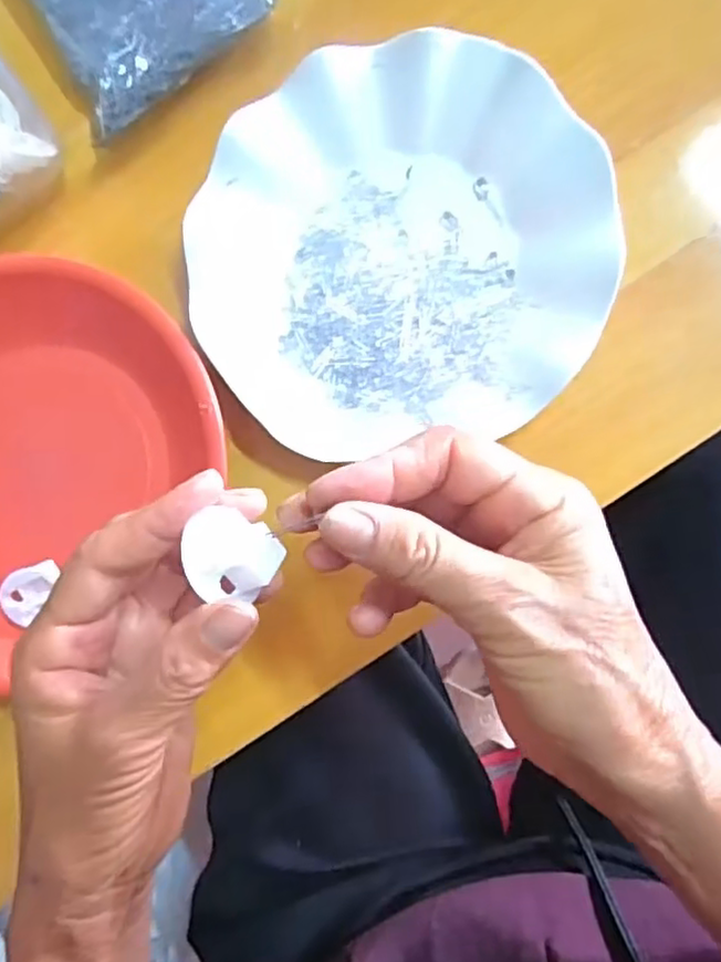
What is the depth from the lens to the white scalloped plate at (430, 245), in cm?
32.0
